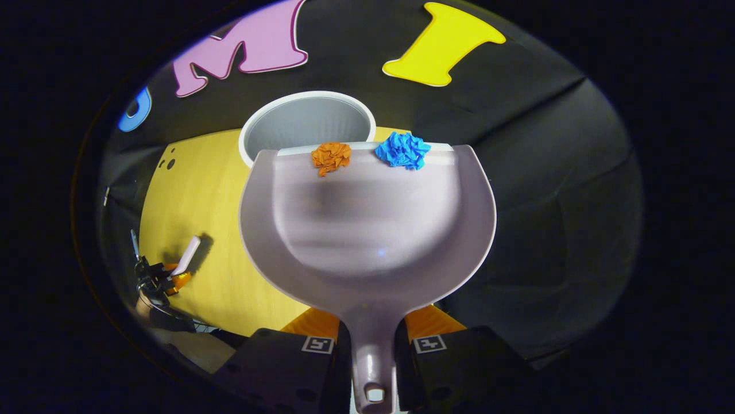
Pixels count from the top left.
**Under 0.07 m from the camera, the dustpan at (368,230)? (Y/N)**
N

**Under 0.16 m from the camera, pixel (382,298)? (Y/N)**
Y

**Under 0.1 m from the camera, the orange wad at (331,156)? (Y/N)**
N

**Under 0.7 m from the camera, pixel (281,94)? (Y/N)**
Y

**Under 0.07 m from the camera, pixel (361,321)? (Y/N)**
N

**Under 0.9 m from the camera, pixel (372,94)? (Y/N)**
Y

